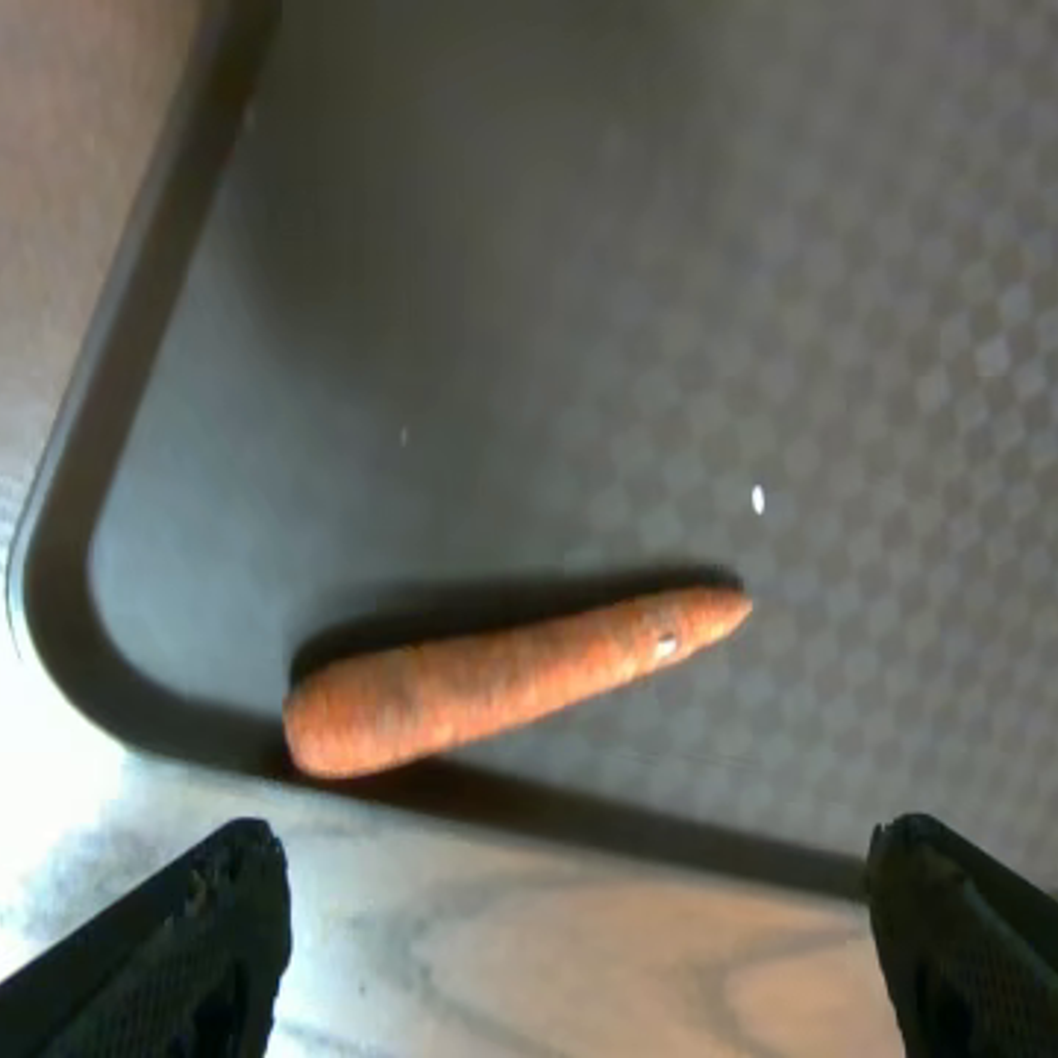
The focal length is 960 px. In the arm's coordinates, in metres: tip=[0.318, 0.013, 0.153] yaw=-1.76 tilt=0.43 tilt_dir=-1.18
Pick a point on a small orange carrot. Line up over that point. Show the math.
Small orange carrot: at (404, 703)
Spot straight below the gripper: (337, 529)
Gap right in the image ≈ 0.010 m
Gap up in the image ≈ -0.038 m
Image right, in the arm's axes = (cos(yaw), sin(yaw)) = (cos(-1.76), sin(-1.76)) = (-0.188, -0.982)
Image up, in the arm's axes = (-sin(yaw), cos(yaw)) = (0.982, -0.188)
Move = gap right * image right + gap up * image up = 0.010 * (-0.188, -0.982) + (-0.038) * (0.982, -0.188) = (-0.039, -0.003) m
New position = tip + move = (0.318, 0.013) + (-0.039, -0.003) = (0.279, 0.010) m
Distance to move = sqrt((-0.039)^2 + (-0.003)^2) = 0.039 m
Already lined up (within 0.02 m)? 0.039 >= 0.02, so no
